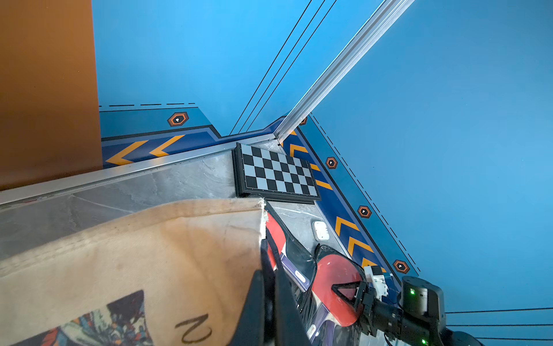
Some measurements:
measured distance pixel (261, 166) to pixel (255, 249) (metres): 0.50
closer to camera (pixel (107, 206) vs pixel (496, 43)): pixel (107, 206)
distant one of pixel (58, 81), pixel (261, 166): pixel (261, 166)
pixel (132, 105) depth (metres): 0.33
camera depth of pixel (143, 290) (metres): 0.12
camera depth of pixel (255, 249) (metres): 0.11
